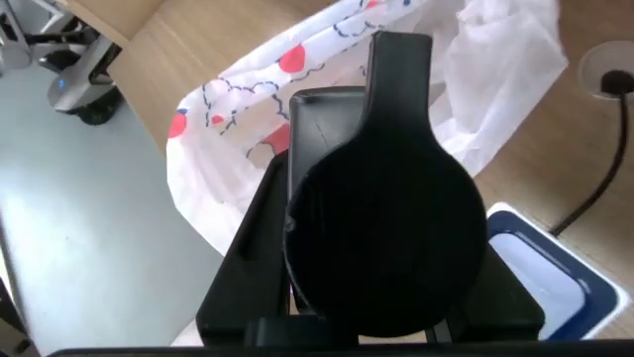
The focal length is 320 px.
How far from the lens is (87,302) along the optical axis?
1389 mm

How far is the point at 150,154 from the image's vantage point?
1.504 metres

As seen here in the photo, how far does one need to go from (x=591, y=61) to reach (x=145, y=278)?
1.497 metres

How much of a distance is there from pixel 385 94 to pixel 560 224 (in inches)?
11.25

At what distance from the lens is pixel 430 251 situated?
0.062 meters

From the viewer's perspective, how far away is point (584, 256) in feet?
0.848

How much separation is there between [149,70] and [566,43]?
1.825 ft

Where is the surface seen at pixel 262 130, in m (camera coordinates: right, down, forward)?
(-0.058, -0.051, 0.348)

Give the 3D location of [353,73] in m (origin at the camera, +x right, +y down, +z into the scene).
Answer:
(0.037, -0.105, 0.329)

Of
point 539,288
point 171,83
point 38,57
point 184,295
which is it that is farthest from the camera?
point 38,57

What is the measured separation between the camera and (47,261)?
154.7cm

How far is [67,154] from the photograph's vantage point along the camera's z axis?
5.627 ft

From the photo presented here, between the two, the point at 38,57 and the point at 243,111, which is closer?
the point at 243,111

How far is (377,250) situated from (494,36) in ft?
0.893

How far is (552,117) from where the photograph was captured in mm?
295

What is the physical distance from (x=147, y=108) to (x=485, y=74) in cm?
46.6

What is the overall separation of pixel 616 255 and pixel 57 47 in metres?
1.987

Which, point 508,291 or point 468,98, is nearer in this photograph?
point 508,291

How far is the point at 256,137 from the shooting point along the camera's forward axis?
0.352m

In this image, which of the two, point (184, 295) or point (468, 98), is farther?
point (184, 295)

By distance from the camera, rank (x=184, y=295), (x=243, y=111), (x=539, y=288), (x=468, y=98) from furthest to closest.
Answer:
(x=184, y=295)
(x=243, y=111)
(x=468, y=98)
(x=539, y=288)

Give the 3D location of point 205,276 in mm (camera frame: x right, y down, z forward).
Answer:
(-422, 376, 1233)

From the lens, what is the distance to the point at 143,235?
1388 millimetres
